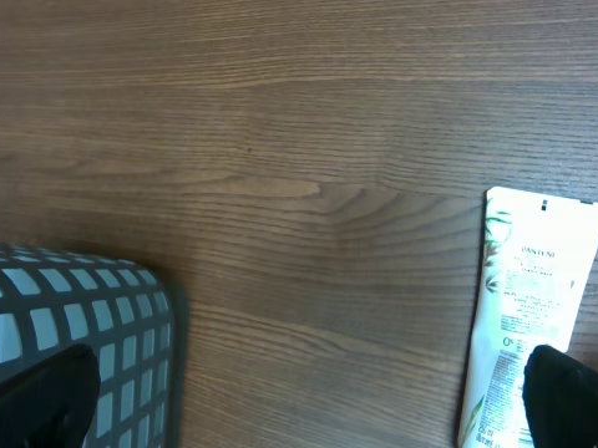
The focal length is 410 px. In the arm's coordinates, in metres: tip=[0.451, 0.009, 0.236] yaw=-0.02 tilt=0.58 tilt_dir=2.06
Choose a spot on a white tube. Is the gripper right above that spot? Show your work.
White tube: at (543, 229)
Going straight down, the gripper lands at: (395, 280)
Gap right in the image ≈ 0.103 m
Gap up in the image ≈ 0.040 m
Image right, in the arm's axes = (cos(yaw), sin(yaw)) = (cos(-0.02), sin(-0.02)) = (1.000, -0.020)
Image up, in the arm's axes = (-sin(yaw), cos(yaw)) = (0.020, 1.000)
Move = gap right * image right + gap up * image up = 0.103 * (1.000, -0.020) + 0.040 * (0.020, 1.000) = (0.104, 0.038) m
Target = tip + move = (0.451, 0.009) + (0.104, 0.038) = (0.555, 0.047) m
Length of the move = sqrt(0.104^2 + 0.038^2) = 0.111 m
Lined up (within 0.02 m)? 0.111 >= 0.02, so no
